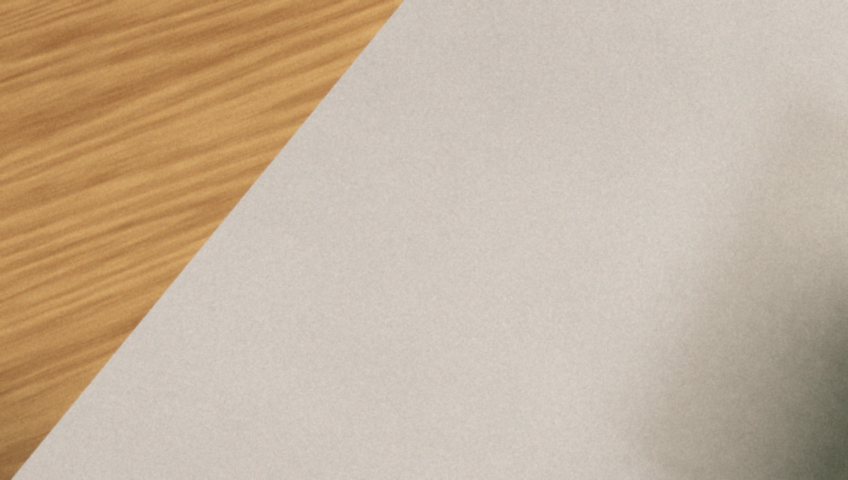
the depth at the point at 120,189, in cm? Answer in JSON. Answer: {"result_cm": 110.7}
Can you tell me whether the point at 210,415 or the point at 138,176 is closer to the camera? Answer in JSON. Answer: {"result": "point at 210,415"}
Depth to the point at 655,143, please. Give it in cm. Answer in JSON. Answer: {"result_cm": 49.4}
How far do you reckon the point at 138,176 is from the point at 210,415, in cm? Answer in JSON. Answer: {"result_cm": 66.5}
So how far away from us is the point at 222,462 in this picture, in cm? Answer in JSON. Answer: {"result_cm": 44.8}
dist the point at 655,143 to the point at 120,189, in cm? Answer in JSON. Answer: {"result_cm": 62.9}
